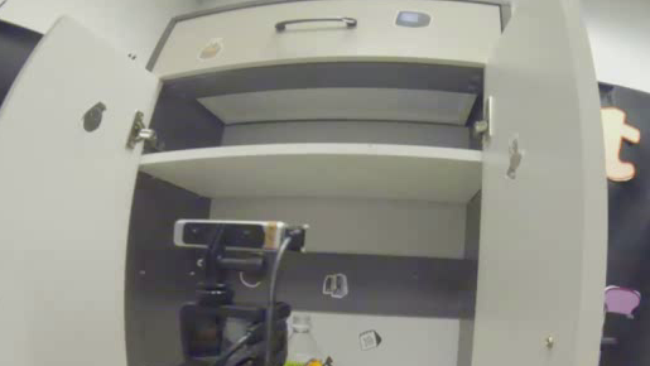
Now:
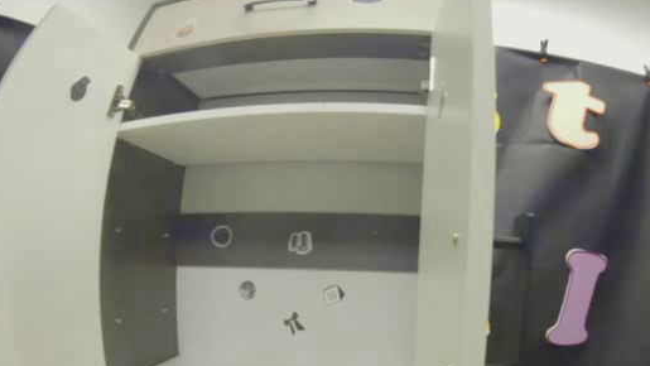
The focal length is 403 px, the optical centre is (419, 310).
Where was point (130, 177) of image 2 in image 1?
[153, 212]
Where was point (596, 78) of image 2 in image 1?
[629, 104]
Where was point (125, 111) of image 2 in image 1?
[146, 142]
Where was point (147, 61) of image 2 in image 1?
[167, 84]
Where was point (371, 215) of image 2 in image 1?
[413, 257]
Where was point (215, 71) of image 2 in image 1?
[243, 96]
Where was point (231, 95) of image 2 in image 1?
[260, 121]
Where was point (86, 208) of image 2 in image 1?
[106, 252]
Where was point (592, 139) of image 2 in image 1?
[628, 170]
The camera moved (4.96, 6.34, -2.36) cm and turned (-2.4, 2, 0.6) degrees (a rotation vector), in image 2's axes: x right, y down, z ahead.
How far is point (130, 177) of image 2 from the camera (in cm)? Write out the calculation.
Match in image 1: (153, 212)
Lens distortion: too large to triangulate
Depth: about 48.6 cm
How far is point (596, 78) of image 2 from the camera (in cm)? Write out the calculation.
Match in image 1: (629, 104)
Lens distortion: too large to triangulate
Depth: about 97.5 cm
